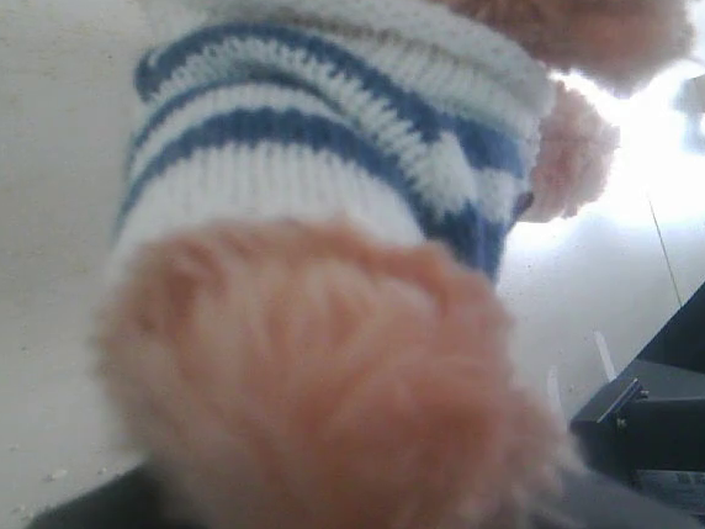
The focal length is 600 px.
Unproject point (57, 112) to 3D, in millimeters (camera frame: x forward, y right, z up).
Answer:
(273, -133, 68)

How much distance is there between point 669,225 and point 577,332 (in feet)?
1.347

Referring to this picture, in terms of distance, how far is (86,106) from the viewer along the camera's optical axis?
0.930ft

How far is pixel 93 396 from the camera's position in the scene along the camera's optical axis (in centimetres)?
25.9

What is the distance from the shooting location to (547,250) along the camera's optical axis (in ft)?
1.959

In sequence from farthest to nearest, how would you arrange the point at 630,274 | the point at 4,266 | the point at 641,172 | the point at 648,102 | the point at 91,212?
1. the point at 648,102
2. the point at 641,172
3. the point at 630,274
4. the point at 91,212
5. the point at 4,266

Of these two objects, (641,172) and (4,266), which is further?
(641,172)

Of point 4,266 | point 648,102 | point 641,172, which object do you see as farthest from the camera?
point 648,102

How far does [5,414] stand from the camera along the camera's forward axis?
23.4 cm

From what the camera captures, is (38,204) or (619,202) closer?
(38,204)

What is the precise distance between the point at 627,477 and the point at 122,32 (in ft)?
1.646

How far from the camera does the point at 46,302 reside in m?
0.253

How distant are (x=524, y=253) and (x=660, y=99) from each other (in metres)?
0.667

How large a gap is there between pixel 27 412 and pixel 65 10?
18.4 centimetres

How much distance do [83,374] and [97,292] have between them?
35 millimetres

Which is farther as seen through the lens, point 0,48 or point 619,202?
point 619,202

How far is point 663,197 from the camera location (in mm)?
917

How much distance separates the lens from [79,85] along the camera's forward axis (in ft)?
0.928

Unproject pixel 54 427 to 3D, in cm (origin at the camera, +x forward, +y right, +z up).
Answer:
(24.6, -11.8, -6.4)

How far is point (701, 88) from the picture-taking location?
1.306 metres

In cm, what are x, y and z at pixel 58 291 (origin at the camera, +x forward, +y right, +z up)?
(25.7, -12.3, -1.1)

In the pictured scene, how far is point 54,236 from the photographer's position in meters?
0.261

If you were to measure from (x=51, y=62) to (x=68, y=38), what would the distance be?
17 millimetres
